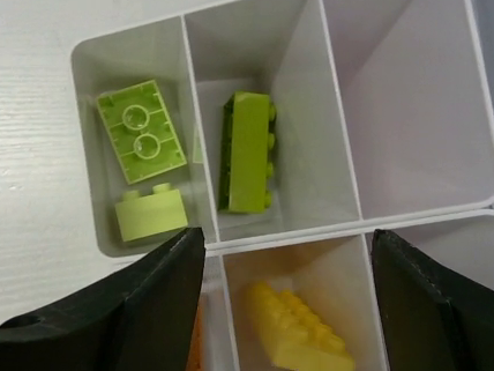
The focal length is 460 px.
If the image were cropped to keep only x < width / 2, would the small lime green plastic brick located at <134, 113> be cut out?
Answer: No.
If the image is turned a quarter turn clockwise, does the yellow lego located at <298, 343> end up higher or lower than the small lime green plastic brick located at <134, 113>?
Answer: Lower.
